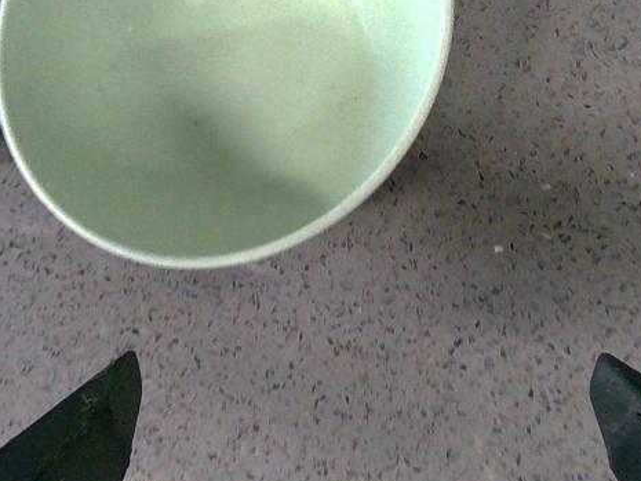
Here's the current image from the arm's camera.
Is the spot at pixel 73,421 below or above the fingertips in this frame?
below
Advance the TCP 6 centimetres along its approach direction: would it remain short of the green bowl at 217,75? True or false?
true
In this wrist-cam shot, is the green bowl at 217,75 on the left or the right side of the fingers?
left
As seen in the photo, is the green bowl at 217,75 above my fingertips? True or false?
true
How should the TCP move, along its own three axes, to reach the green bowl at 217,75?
left by 4.3 centimetres; up by 2.1 centimetres; forward by 13.8 centimetres
